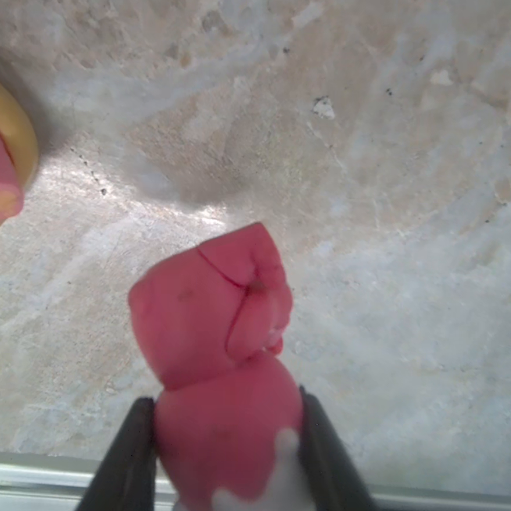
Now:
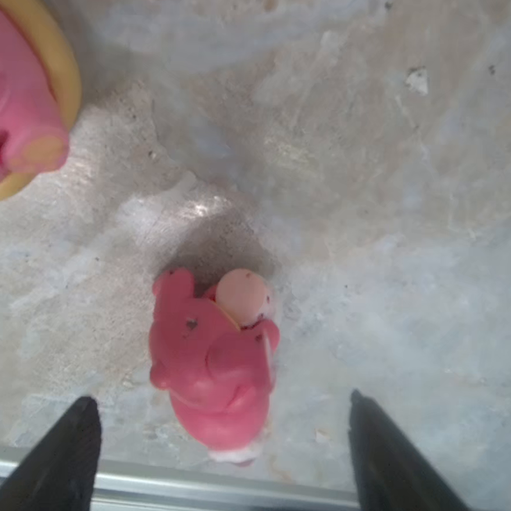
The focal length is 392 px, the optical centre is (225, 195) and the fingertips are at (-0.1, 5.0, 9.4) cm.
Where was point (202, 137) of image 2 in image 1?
[145, 173]
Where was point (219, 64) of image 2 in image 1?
[150, 113]
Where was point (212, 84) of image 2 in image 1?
[146, 129]
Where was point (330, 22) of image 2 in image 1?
[238, 69]
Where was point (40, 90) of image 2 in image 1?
out of view
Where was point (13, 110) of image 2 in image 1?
out of view
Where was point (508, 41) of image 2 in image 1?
[399, 67]
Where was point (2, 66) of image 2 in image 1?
out of view
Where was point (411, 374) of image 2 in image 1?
[370, 364]
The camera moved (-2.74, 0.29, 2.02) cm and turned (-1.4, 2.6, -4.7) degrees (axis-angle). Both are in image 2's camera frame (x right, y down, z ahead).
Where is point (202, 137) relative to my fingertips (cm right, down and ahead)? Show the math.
Same point in image 1: (145, 173)
Lens distortion: small
Without the rotation = (145, 173) rotated by (1.4, -2.6, 4.7) degrees = (129, 156)
Disparity in x = 129 - 202 = -73 px
Pixels from centre = 129 - 225 = -96 px
Depth = (focal length × move right - pixels from centre × move ahead) / disparity = (392 × (-2.74) - (-96) × 2.02) / (-73) = (-1074.08 - (-193.92)) / (-73) = -880.16 / (-73) = 12.1 cm
Right of the camera = (x - centre x) × depth / focal length = (202 - 225) × 12.1 / 392 = -0.7 cm
Down from the camera = (y - centre y) × depth / focal length = (137 - 195) × 12.1 / 392 = -1.8 cm
From the fingertips = (right, down, depth) - fingertips = (-0.7, -1.8, 12.1) - (-0.1, 5.0, 9.4) = (-0.6, -6.8, 2.7) cm
Between the fingers? no
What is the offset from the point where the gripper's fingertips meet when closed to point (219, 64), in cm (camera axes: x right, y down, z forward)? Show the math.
Same point in image 1: (150, 113)
Lens distortion: small
Without the rotation = (150, 113) rotated by (1.4, -2.6, 4.7) degrees = (138, 95)
Disparity in x = 138 - 219 = -81 px
Pixels from centre = 138 - 225 = -87 px
Depth = (focal length × move right - pixels from centre × move ahead) / disparity = (392 × (-2.74) - (-87) × 2.02) / (-81) = (-1074.08 - (-175.74)) / (-81) = -898.34 / (-81) = 11.1 cm
Right of the camera ≈ -0.2 cm
Down from the camera ≈ -3.4 cm
From the fingertips = (right, down, depth) - fingertips = (-0.2, -3.4, 11.1) - (-0.1, 5.0, 9.4) = (-0.1, -8.4, 1.7) cm
Between the fingers? no
